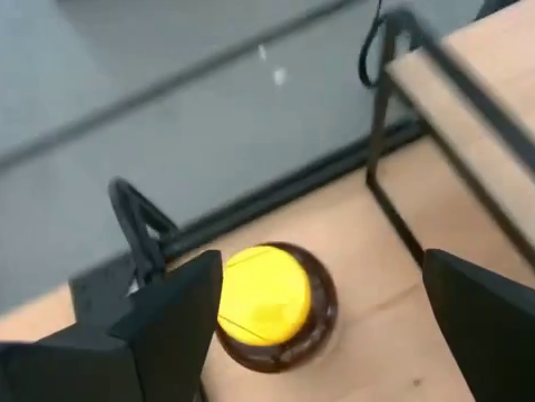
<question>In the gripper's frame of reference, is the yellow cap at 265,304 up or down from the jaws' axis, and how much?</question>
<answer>Down by 4.2 cm.</answer>
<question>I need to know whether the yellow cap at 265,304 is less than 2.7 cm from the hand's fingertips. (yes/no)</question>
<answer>No.</answer>
